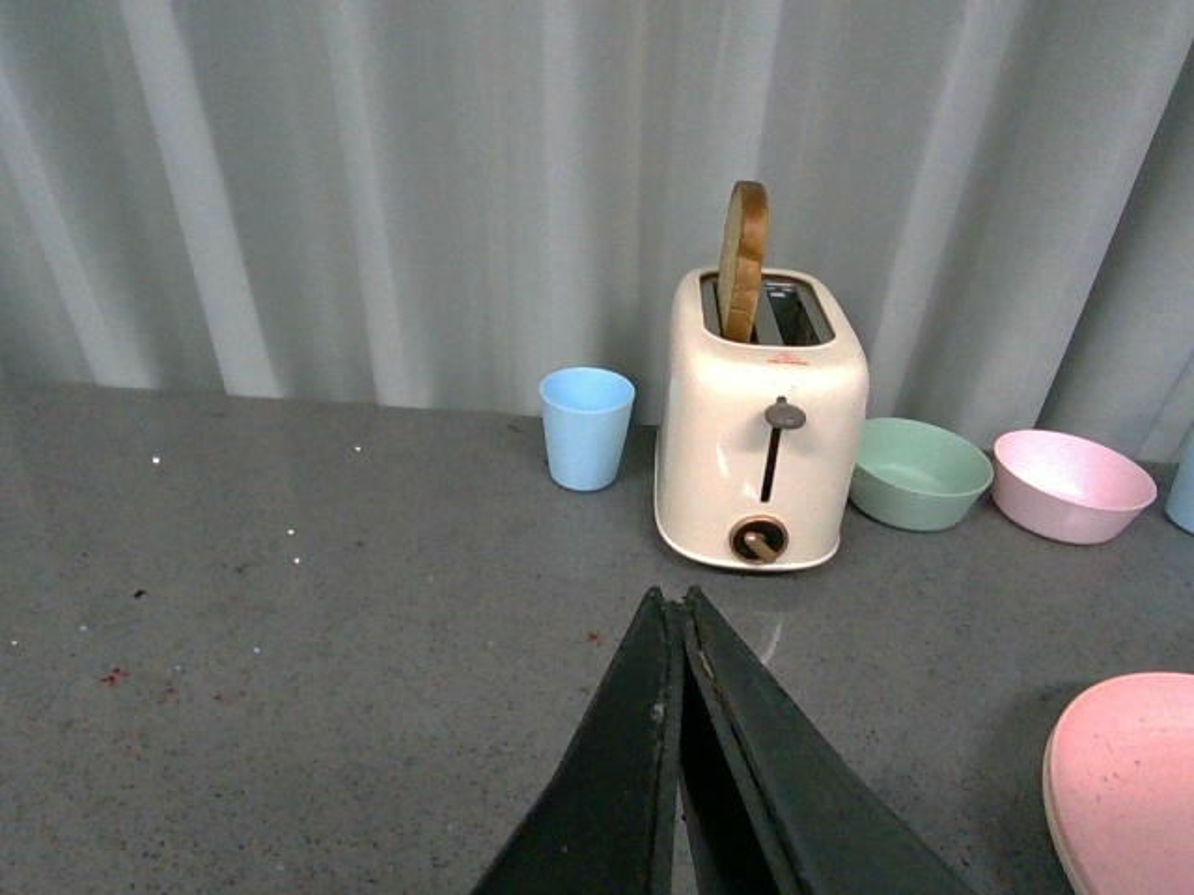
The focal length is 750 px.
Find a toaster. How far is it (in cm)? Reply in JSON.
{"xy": [760, 433], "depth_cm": 46.4}
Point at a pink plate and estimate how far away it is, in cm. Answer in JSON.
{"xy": [1122, 744], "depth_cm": 39.9}
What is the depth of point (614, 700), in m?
0.075
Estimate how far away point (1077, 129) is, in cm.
53.9
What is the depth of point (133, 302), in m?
0.718
